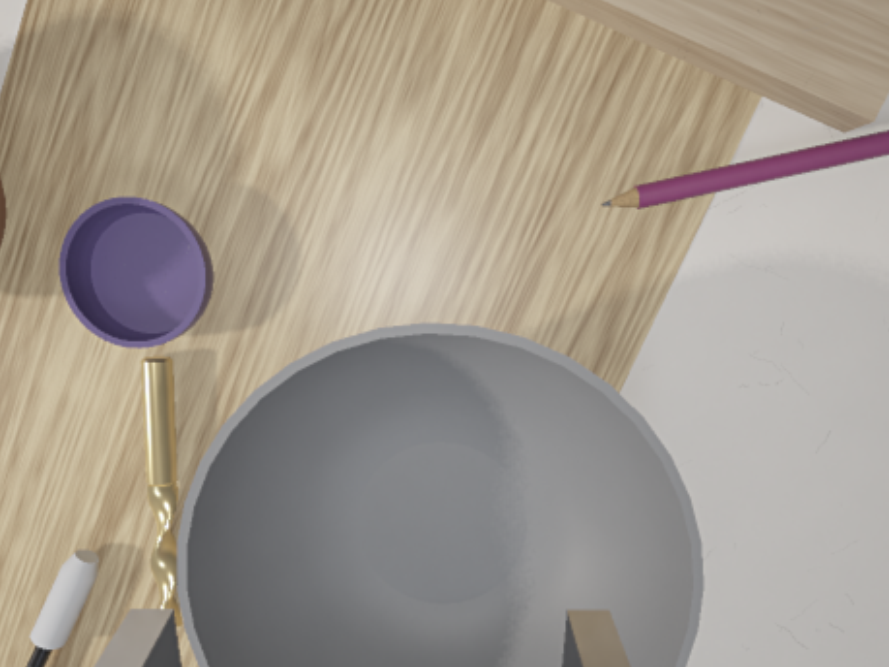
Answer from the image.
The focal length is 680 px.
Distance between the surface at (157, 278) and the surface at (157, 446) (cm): 6
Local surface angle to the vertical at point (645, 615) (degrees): 24
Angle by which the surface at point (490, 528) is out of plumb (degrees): 90
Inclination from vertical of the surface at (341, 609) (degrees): 52
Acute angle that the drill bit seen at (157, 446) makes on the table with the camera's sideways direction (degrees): 88
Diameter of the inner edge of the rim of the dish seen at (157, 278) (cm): 5
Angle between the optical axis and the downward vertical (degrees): 5
